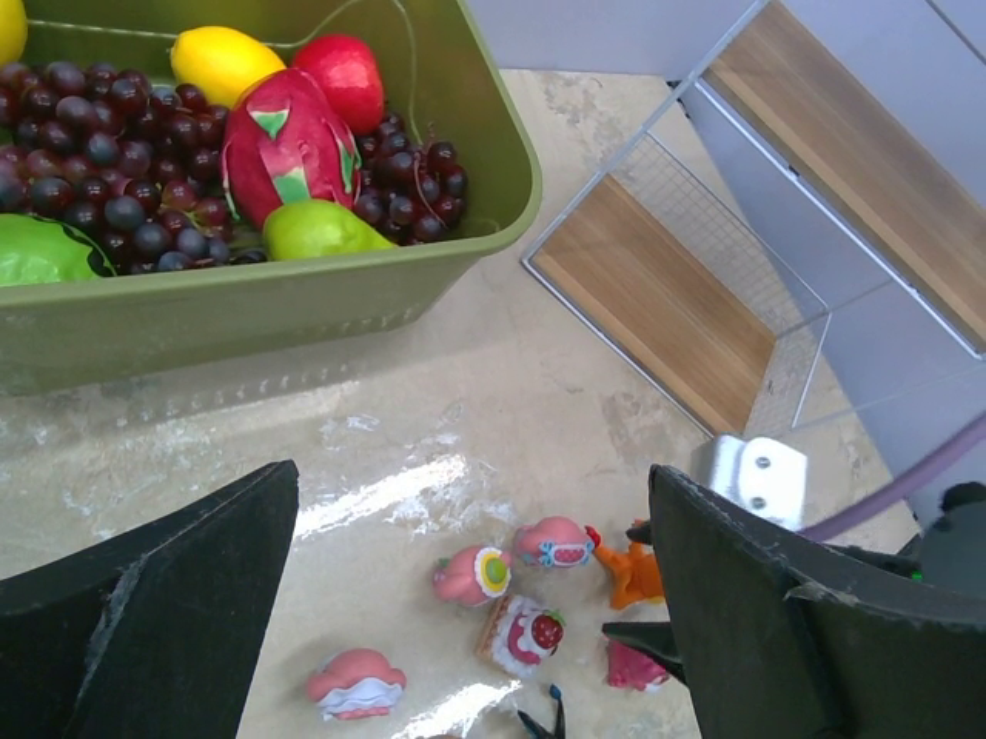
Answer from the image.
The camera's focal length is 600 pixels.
How close are the fingertips to the orange creature, distance-wise? (in cm) Roughly is fine. Answer: 38 cm
What direction, left or right, puts the gripper in line with the cake toy at (358, 685)? Answer: left
Straight-line distance, gripper fingertips to the pink bear toy at (470, 578)? (in cm) Roughly is fine. Answer: 27 cm
